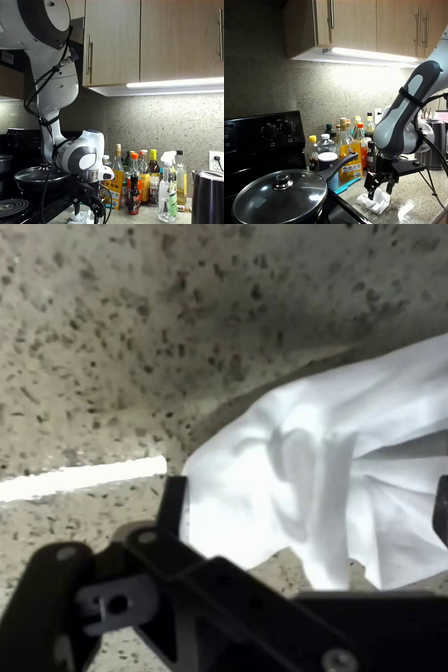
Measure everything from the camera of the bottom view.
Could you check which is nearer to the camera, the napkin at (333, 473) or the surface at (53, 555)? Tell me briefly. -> The surface at (53, 555) is closer to the camera.
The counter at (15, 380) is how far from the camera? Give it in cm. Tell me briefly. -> Estimated at 14.8 centimetres.
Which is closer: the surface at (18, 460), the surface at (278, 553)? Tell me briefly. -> The nearer one is the surface at (18, 460).
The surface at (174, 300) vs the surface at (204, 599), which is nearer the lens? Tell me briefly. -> The surface at (204, 599), by the look of it.
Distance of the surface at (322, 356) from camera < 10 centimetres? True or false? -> false
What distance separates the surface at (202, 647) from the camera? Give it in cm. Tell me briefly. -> Around 10.0 centimetres.
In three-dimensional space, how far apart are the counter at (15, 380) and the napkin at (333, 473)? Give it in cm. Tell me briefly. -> The distance is about 11.2 centimetres.
